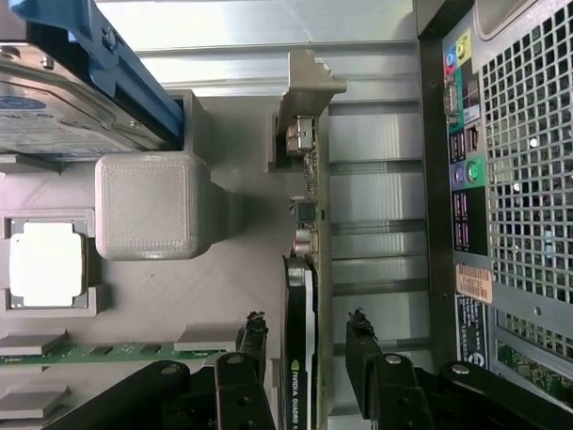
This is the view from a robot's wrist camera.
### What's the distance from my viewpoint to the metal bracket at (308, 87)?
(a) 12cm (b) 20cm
(a)

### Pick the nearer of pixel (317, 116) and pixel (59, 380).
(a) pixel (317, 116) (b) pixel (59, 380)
(a)

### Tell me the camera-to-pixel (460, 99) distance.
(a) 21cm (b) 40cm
(a)

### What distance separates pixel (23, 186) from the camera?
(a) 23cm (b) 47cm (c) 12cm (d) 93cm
(a)

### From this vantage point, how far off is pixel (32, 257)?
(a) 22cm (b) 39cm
(a)

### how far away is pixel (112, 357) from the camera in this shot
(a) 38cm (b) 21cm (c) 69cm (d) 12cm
(b)

